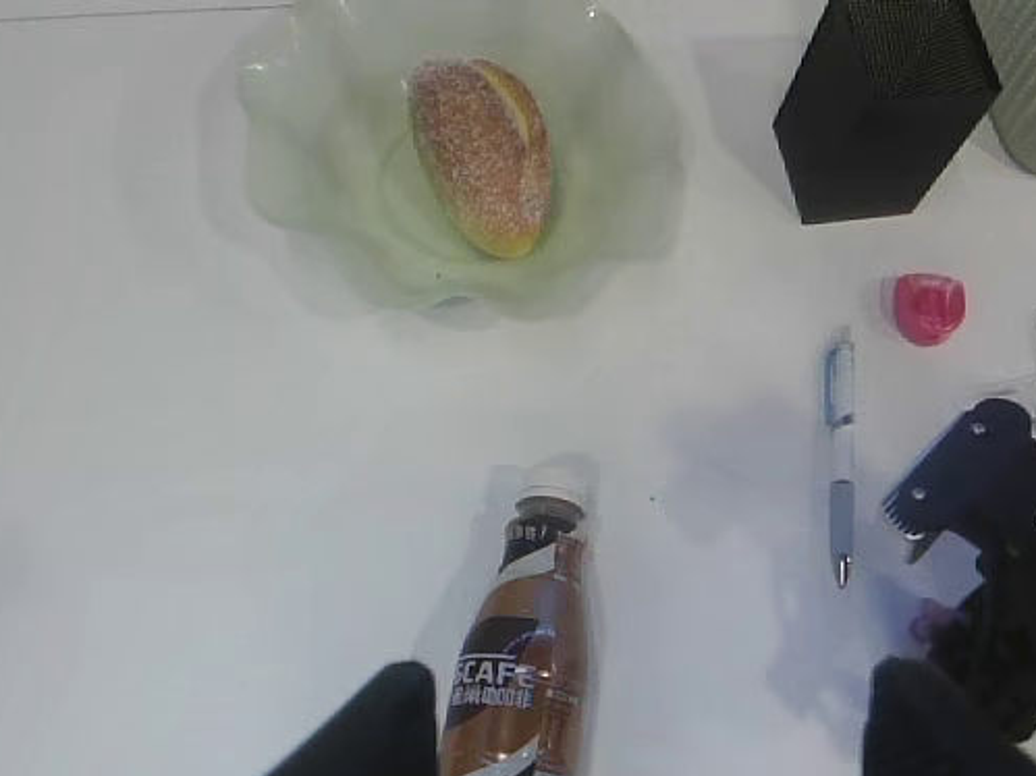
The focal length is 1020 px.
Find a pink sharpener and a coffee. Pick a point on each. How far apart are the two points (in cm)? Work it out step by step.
Pink sharpener: at (924, 310), depth ≈ 56.9 cm
Coffee: at (520, 696), depth ≈ 41.8 cm
Gap in the image plane ≈ 27.6 cm
Depth gap = 56.9 − 41.8 = 15.1 cm
Total distance = √(gap in the image plane² + depth gap²) = √(27.6² + 15.1²) = 31.5 cm
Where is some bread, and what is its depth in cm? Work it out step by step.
Position in the image: (478, 156)
Opposite edges: (470, 62), (498, 261)
Apparent size = √((498 − 470)² + (261 − 62)²) = 201 px
Actual size ≈ 9.8 cm
Depth = focal length × actual size ÷ apparent size = 1020 × 9.8 ÷ 201 = 49.7 cm
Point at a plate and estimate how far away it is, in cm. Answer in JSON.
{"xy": [304, 125], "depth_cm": 52.6}
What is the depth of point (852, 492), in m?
0.528
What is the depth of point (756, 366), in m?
0.557
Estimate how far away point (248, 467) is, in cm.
48.8
